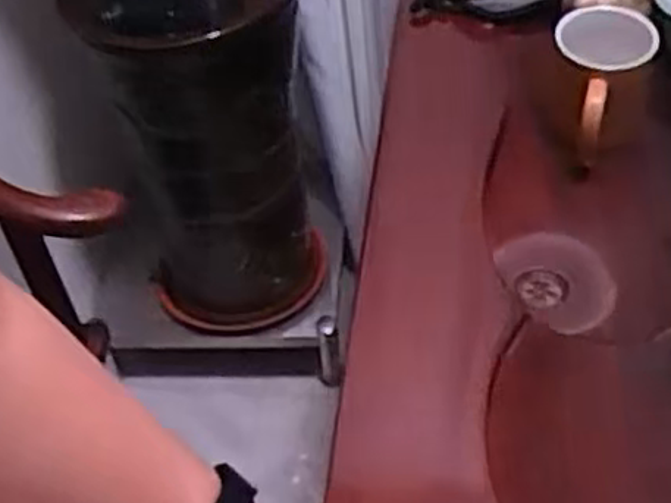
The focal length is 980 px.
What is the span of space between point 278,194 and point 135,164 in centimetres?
19.4

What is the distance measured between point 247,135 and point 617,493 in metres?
0.737

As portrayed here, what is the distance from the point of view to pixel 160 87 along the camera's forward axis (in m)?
1.149

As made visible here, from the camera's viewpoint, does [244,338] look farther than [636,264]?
Yes

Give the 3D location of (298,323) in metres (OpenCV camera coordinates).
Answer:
(-0.056, 0.109, 1.501)

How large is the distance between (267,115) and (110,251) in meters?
0.420

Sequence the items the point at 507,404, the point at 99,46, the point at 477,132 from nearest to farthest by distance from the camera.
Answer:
the point at 507,404 → the point at 99,46 → the point at 477,132

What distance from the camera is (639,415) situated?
66.8 cm

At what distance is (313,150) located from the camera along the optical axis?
1.636m

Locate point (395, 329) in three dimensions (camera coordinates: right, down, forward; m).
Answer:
(0.108, 0.139, 1.767)

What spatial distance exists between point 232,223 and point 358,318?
0.496 meters

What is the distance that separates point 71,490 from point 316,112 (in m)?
1.200

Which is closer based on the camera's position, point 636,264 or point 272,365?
point 636,264

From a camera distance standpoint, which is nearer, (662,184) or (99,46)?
(662,184)

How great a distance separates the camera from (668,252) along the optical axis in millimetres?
757

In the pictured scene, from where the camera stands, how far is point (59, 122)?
1224 mm

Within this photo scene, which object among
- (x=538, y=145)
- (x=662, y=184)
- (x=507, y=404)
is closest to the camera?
(x=507, y=404)

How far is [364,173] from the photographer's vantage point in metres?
1.632

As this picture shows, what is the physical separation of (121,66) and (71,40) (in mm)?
63

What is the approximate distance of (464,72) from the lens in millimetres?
1436

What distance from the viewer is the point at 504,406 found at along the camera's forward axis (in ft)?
2.229

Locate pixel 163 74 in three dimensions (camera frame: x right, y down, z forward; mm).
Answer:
(-200, -207, 1127)

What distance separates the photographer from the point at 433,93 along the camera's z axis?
4.923 ft
